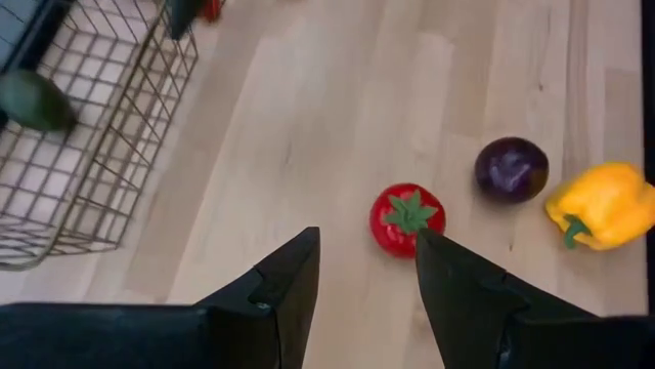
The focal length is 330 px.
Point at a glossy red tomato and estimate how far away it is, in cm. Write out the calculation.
Location: (407, 217)
Opposite edges: (378, 241), (432, 195)
Apparent span = √((432 - 378)² + (241 - 195)²) = 71 px
Actual span ≈ 6.3 cm
Depth = focal length × actual span / apparent span = 330 × 6.3 / 71 = 29.3 cm
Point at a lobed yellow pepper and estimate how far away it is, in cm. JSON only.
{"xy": [605, 205], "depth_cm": 28.7}
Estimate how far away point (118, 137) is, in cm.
35.5
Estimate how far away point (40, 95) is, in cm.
32.1
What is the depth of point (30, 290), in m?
0.309
